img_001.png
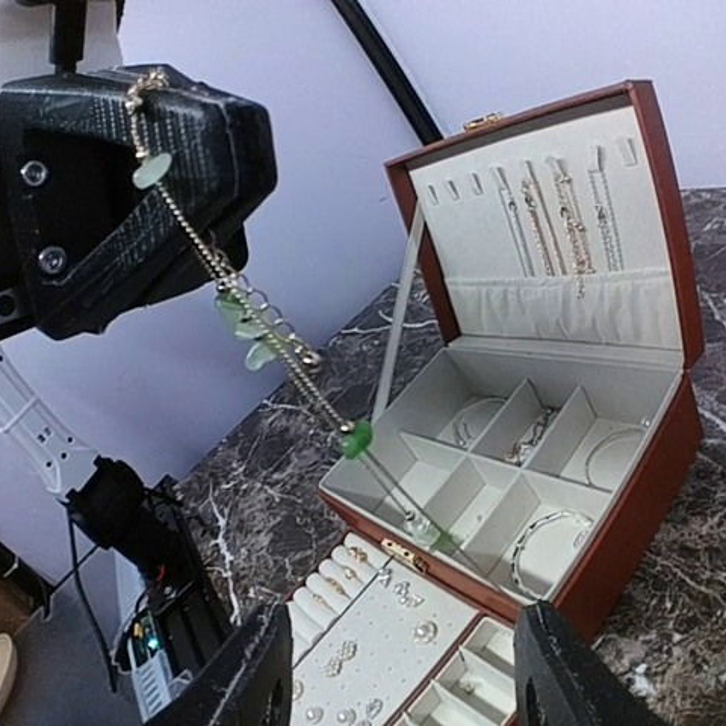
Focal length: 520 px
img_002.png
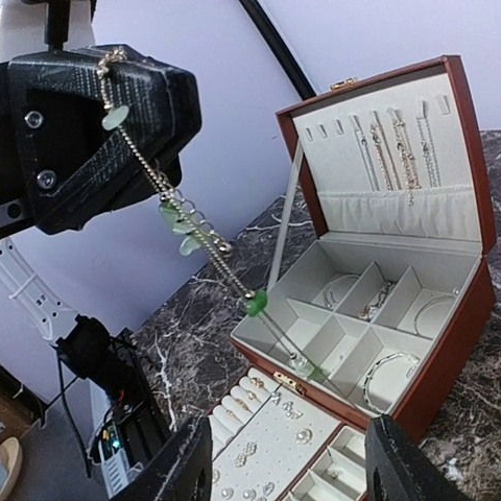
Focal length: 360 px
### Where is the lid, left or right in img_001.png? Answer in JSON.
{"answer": "right"}

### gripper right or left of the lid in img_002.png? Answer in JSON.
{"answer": "left"}

